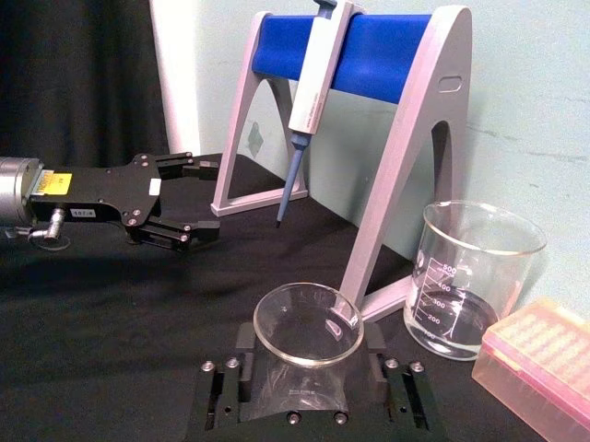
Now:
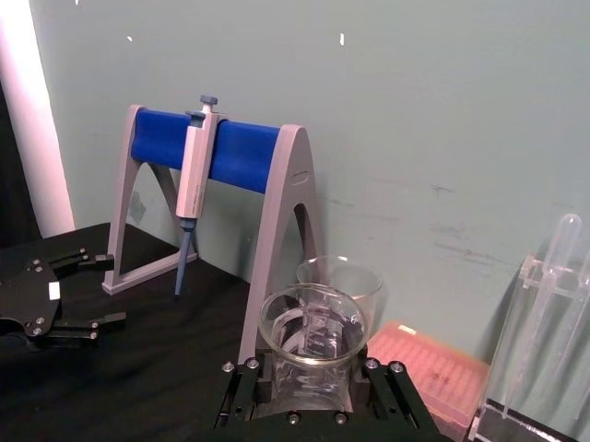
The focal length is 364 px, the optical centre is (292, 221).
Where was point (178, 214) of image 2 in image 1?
[291, 126]
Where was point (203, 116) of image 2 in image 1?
[333, 4]
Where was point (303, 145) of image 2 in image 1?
[463, 37]
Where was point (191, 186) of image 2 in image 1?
[309, 94]
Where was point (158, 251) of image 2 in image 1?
[268, 184]
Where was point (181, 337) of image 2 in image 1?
[277, 268]
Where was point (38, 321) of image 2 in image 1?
[135, 213]
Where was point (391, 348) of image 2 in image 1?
[541, 333]
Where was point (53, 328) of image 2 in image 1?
[147, 222]
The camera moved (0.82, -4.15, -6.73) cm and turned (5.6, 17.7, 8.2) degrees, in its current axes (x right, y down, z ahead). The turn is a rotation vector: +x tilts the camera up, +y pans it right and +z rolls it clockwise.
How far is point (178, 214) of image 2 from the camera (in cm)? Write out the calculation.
In image 1: (291, 126)
Lens distortion: small
With the camera's turn undone = (291, 126) rotated by (-5.6, -17.7, -8.2) degrees = (164, 169)
Parallax in y = 169 - 214 = -45 px
Pixels from centre = 169 - 221 = -52 px
Depth = (focal length * move down - pixels from centre * move ahead) / parallax = (364 * (-4.15) - (-52) * (-6.73)) / (-45) = (-1510.6 - 349.96) / (-45) = -1860.56 / (-45) = 41.3 cm
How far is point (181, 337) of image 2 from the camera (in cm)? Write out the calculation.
In image 1: (277, 268)
Lens distortion: small
With the camera's turn undone = (277, 268) rotated by (-5.6, -17.7, -8.2) degrees = (168, 319)
Parallax in y = 319 - 337 = -18 px
Pixels from centre = 319 - 221 = 98 px
Depth = (focal length * move down - pixels from centre * move ahead) / parallax = (364 * (-4.15) - 98 * (-6.73)) / (-18) = (-1510.6 - (-659.54)) / (-18) = -851.06 / (-18) = 47.3 cm
